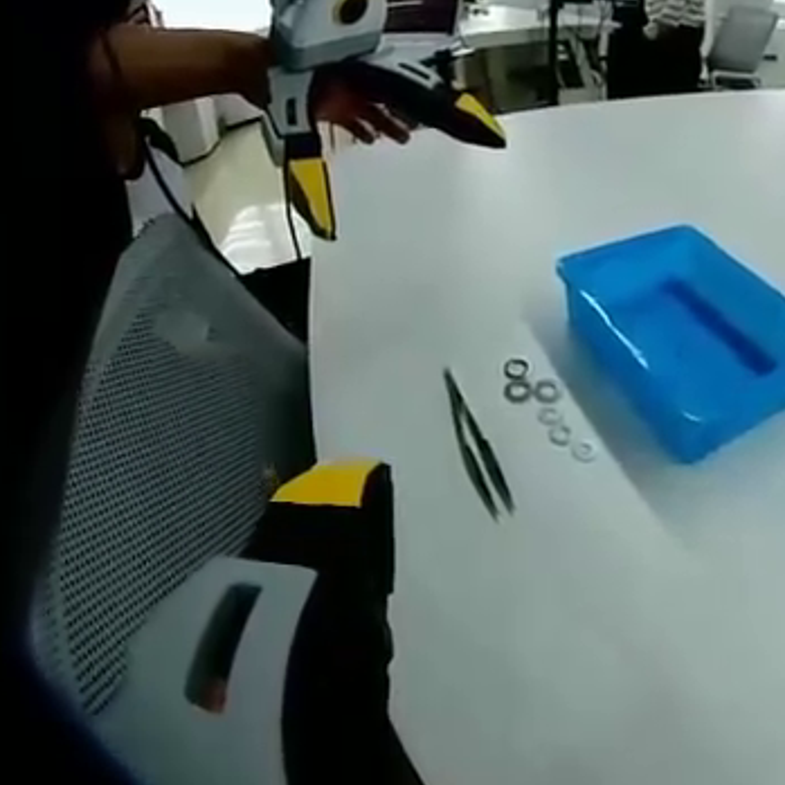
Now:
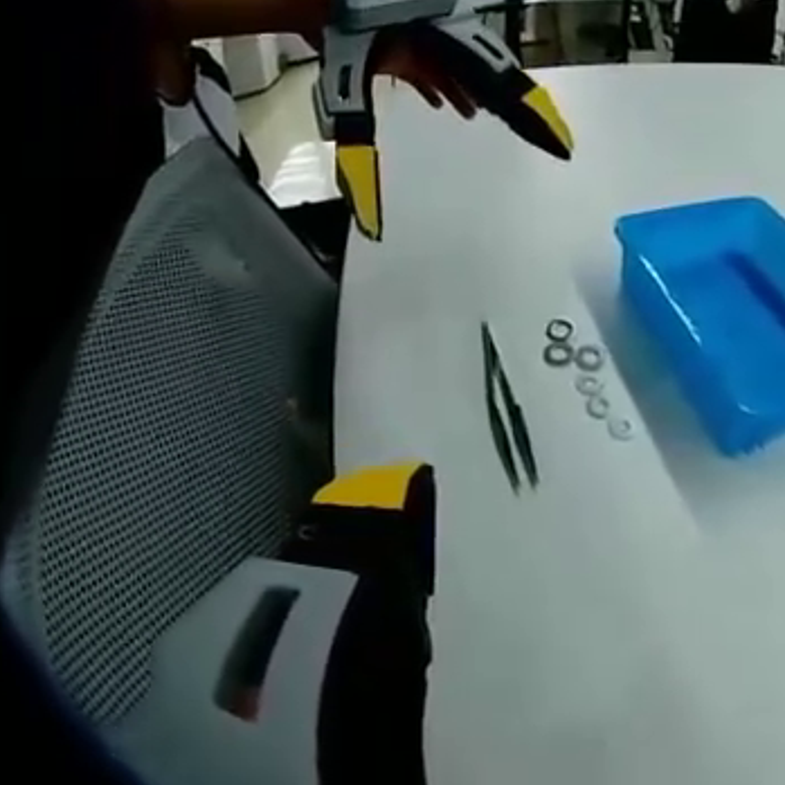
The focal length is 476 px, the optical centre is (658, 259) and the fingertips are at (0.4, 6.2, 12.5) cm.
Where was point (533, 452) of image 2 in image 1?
[506, 483]
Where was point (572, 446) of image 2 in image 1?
[540, 472]
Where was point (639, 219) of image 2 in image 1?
[580, 258]
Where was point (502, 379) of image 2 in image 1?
[469, 418]
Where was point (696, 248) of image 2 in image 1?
[635, 280]
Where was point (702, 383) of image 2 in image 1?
[652, 400]
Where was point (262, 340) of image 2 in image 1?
[239, 411]
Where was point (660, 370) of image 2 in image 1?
[612, 393]
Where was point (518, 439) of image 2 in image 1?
[491, 472]
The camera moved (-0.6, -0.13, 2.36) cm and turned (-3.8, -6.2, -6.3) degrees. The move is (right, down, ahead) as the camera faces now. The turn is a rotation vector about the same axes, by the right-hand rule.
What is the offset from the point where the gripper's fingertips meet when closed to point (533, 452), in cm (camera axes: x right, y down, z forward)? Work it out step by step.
Same point in image 1: (506, 483)
Lens distortion: too large to triangulate
Estimated depth ≈ 23.0 cm
Right of the camera ≈ -6.6 cm
Down from the camera ≈ 10.2 cm
Offset = (right, down, depth) - fingertips = (-6.6, 10.2, 23.0) - (0.4, 6.2, 12.5) = (-7.0, 4.0, 10.5) cm
Between the fingers? no
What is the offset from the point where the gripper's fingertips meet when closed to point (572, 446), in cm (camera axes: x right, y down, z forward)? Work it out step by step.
Same point in image 1: (540, 472)
Lens distortion: too large to triangulate
Estimated depth ≈ 23.7 cm
Right of the camera ≈ -4.6 cm
Down from the camera ≈ 10.0 cm
Offset = (right, down, depth) - fingertips = (-4.6, 10.0, 23.7) - (0.4, 6.2, 12.5) = (-5.0, 3.8, 11.2) cm
Between the fingers? no
